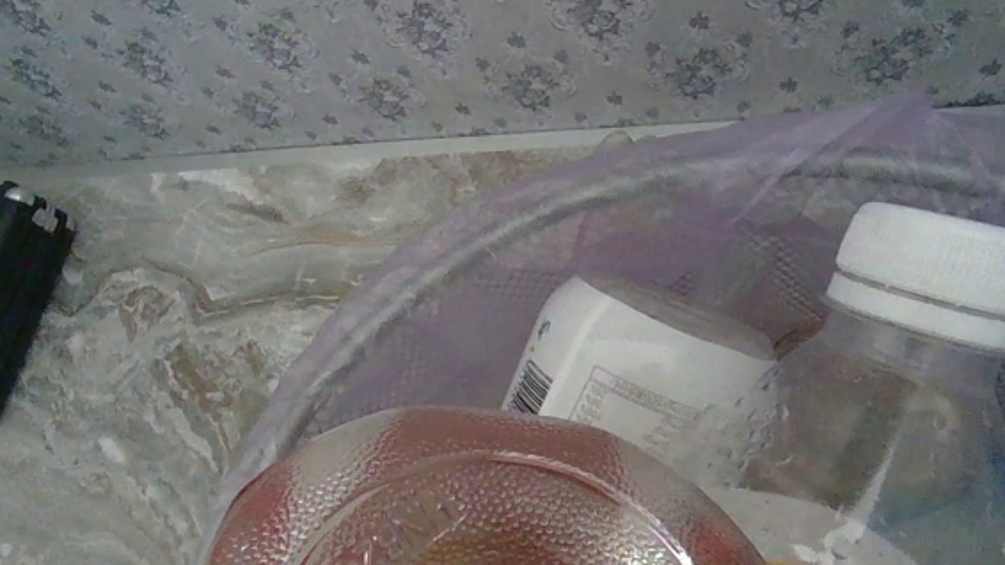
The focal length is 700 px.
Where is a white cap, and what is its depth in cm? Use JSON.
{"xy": [949, 278], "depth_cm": 11.6}
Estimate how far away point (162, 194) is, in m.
0.619
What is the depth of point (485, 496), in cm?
8.0
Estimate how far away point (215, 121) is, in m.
0.592
